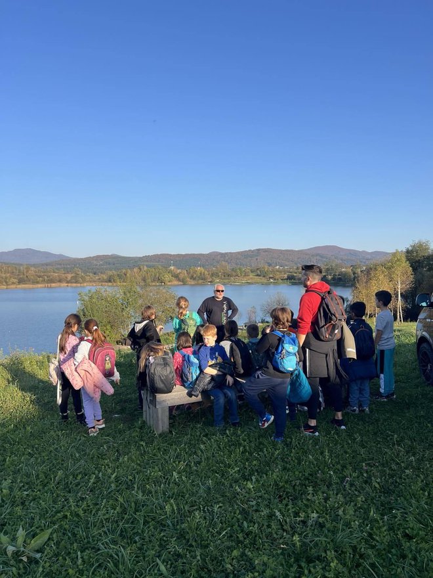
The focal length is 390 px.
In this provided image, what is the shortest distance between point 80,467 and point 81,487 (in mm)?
422

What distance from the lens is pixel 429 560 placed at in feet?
8.86

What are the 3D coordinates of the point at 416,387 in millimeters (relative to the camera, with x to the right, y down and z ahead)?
(3494, 1710, 6875)

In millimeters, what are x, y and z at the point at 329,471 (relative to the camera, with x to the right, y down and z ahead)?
(1107, 1781, 3859)

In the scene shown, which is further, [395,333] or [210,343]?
[395,333]

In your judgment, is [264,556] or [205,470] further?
[205,470]

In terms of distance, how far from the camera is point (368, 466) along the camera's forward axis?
13.1 feet

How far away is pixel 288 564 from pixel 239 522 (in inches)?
21.4

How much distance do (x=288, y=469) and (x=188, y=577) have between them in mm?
1597

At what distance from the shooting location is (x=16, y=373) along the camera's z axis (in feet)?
31.3

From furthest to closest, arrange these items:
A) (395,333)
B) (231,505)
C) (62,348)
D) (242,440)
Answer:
(395,333) → (62,348) → (242,440) → (231,505)

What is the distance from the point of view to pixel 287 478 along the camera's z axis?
377 cm

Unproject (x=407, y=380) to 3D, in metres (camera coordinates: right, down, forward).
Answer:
(3.55, 1.71, 7.36)

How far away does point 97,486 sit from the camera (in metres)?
3.81

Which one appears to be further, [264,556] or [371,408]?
[371,408]

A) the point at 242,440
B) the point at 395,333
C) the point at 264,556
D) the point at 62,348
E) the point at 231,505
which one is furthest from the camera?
the point at 395,333

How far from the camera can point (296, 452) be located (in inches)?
170

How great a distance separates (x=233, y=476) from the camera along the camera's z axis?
388 cm

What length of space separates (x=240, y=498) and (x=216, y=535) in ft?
1.64

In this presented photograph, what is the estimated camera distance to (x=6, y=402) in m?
6.89

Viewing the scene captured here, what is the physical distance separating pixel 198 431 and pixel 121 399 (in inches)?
96.4

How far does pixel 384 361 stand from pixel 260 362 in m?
2.24

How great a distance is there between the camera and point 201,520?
10.5 ft
